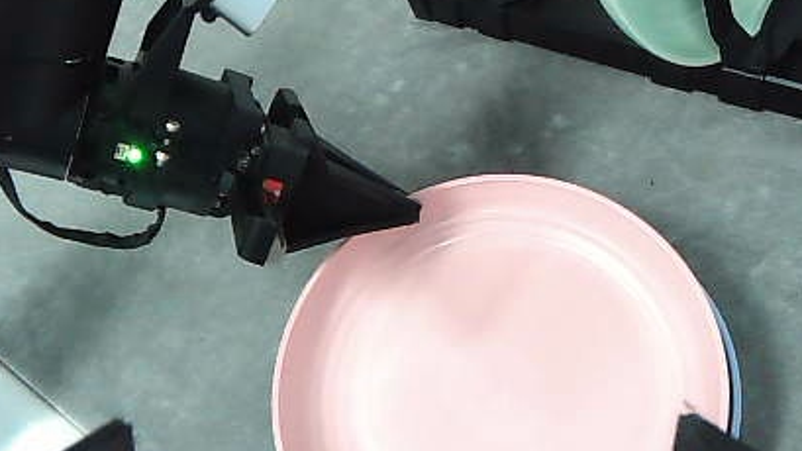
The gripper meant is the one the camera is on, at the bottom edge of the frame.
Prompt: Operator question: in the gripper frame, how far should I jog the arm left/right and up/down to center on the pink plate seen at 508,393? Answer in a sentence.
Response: Aligning the claw with the pink plate seen at 508,393 in the gripper's frame takes 5.0 cm right and 15.5 cm down.

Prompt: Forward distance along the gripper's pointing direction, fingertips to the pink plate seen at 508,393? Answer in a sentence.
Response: In the gripper's forward direction, the gap from the tips to the pink plate seen at 508,393 measures 26.7 cm.

